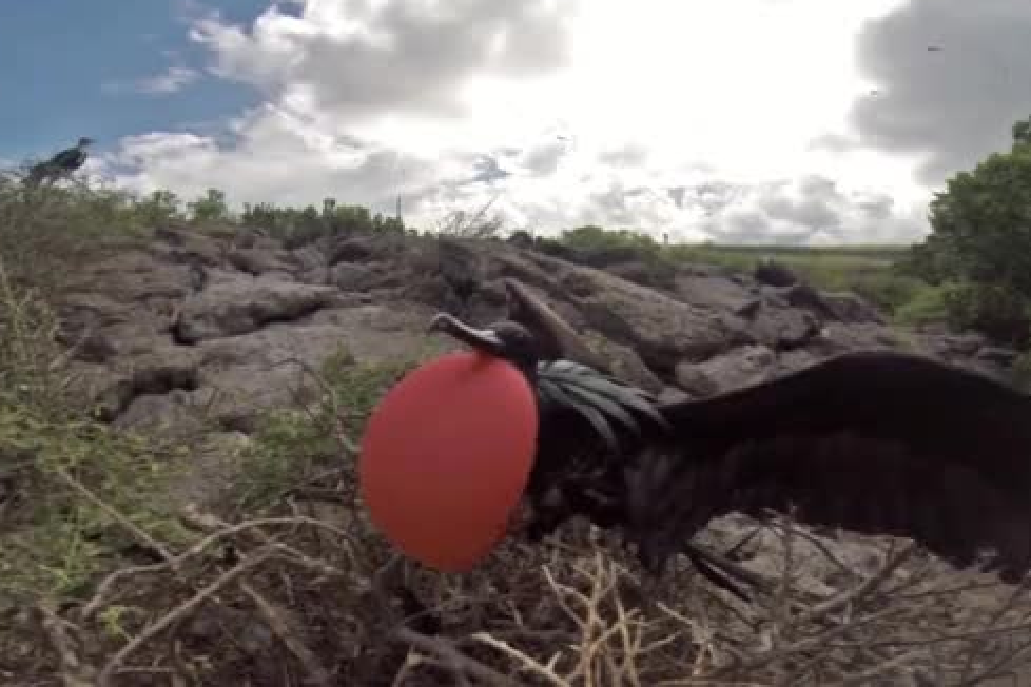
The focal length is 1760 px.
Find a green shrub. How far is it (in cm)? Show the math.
Pixel: (315, 430)
Edge pixels: (235, 502), (431, 350)
Span in pixels = √((431 - 235)² + (502 - 350)²) = 248 px
Real span ≈ 45.7 cm
Distance from the camera = focal length · real span / span in pixels = 1760 · 45.7 / 248 = 324.3 cm
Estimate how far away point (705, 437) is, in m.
2.814
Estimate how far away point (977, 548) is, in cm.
271.8
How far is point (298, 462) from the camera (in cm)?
322.8
